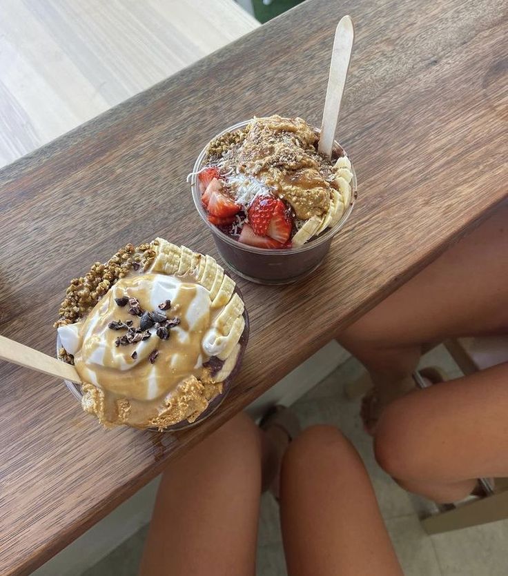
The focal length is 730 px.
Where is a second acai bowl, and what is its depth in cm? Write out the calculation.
Location: (272, 196)
Opposite edges: (248, 121), (298, 279)
Apparent size = √((298 − 248)² + (279 − 121)²) = 166 px
Real size ≈ 12.1 cm
Distance from the camera = focal length × real size ÷ apparent size = 730 × 12.1 ÷ 166 = 53.2 cm
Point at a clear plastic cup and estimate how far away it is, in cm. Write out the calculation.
Location: (211, 404)
Opposite edges: (76, 399), (237, 372)
Apparent size = √((237 − 76)² + (399 − 372)²) = 163 px
Real size ≈ 11.5 cm
Distance from the camera = focal length × real size ÷ apparent size = 730 × 11.5 ÷ 163 = 51.5 cm
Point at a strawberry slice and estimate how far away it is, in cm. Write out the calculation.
Location: (257, 239)
Opposite edges: (240, 233), (283, 247)
Apparent size = √((283 − 240)² + (247 − 233)²) = 45 px
Real size ≈ 3.2 cm
Distance from the camera = focal length × real size ÷ apparent size = 730 × 3.2 ÷ 45 = 51.9 cm
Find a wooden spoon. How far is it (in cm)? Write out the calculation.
Location: (335, 83)
Opposite edges: (324, 154), (348, 16)
Apparent size = √((348 − 324)² + (154 − 16)²) = 140 px
Real size ≈ 9.8 cm
Distance from the camera = focal length × real size ÷ apparent size = 730 × 9.8 ÷ 140 = 51.1 cm
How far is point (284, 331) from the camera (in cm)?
55.7
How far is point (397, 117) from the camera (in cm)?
63.1
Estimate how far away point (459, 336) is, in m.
0.725
